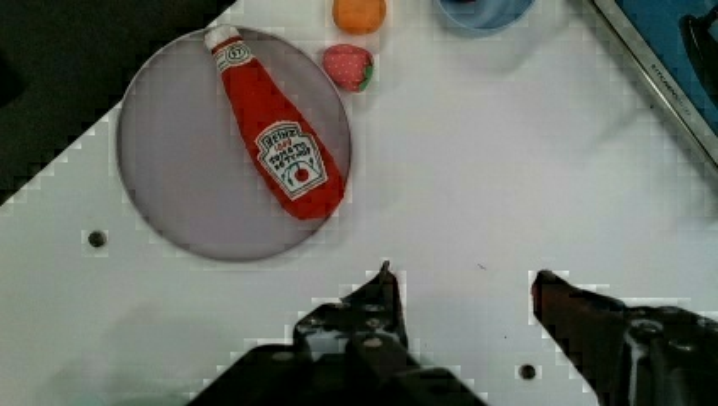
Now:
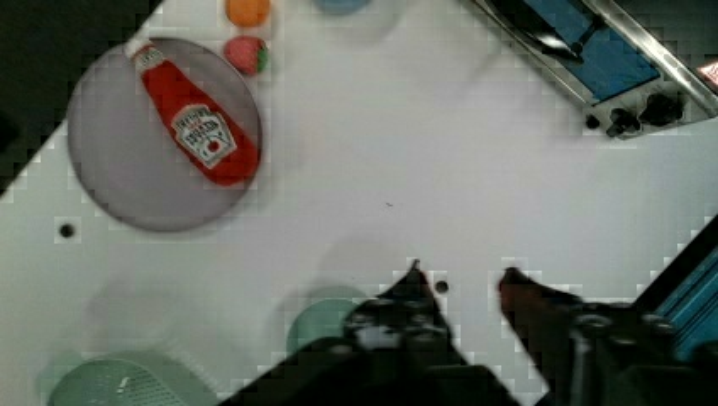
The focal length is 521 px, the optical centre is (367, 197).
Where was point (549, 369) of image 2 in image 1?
on the gripper
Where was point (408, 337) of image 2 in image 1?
on the gripper
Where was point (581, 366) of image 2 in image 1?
on the gripper
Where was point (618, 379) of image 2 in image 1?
on the gripper
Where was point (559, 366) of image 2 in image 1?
on the gripper
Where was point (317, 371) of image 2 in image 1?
on the gripper
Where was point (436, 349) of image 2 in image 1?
on the gripper
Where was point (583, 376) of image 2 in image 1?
on the gripper
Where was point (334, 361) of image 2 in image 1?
on the gripper
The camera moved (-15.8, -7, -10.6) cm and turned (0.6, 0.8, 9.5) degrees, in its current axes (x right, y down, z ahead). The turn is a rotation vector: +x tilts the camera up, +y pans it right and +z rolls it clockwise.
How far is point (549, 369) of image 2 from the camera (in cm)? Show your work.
Match in image 1: it moves with the camera, so can't triangulate
Depth ≈ 13.7 cm
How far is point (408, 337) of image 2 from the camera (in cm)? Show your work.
Match in image 1: it moves with the camera, so can't triangulate
Depth ≈ 11.1 cm
